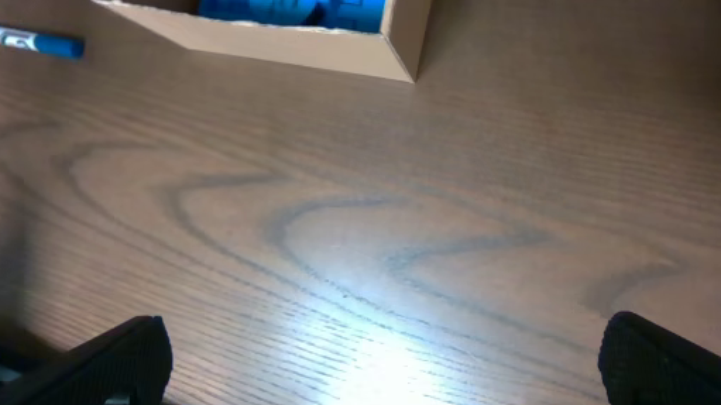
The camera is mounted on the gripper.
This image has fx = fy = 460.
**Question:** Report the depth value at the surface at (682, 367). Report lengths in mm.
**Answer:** 69

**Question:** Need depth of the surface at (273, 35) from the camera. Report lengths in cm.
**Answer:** 26.9

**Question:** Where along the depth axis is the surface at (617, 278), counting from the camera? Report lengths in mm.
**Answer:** 294

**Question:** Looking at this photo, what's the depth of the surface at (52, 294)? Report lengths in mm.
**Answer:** 410

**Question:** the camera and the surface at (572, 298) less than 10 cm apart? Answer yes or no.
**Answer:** no

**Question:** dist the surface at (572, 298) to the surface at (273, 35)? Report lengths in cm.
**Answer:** 25.5

